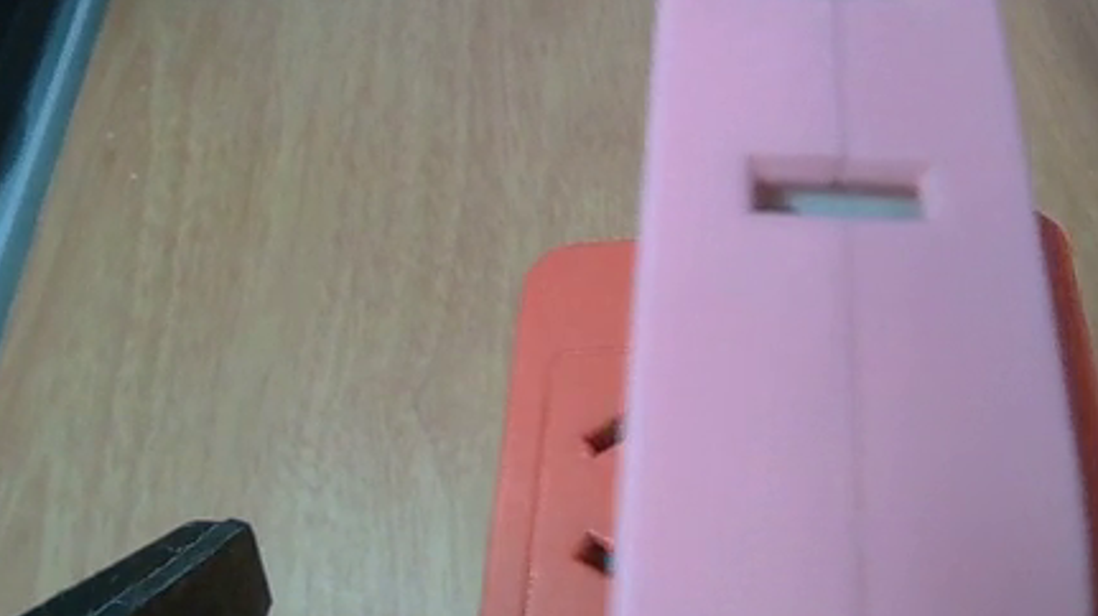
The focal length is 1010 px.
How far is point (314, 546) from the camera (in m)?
0.19
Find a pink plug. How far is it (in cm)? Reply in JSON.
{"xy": [847, 388], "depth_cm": 4.1}
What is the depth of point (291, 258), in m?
0.23
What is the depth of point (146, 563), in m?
0.08
